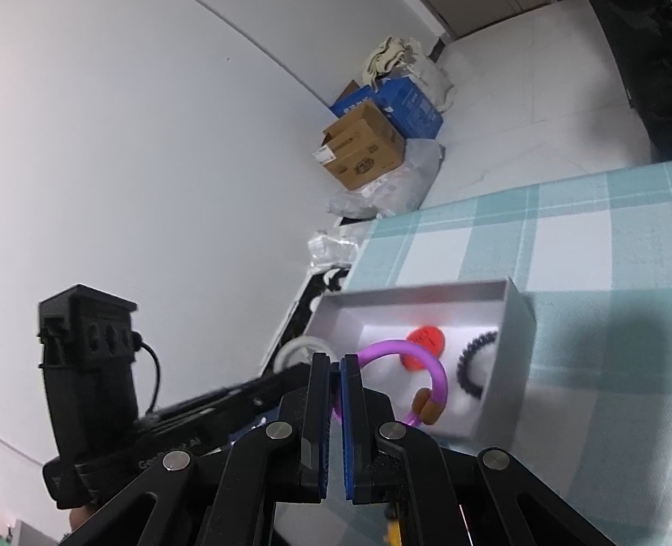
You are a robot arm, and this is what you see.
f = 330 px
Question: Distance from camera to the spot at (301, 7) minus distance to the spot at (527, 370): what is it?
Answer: 1.042 m

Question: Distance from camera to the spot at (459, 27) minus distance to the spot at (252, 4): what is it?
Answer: 0.705 m

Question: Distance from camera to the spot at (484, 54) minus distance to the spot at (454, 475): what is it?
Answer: 1.383 m

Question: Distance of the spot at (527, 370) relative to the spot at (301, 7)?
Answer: 1.730 m

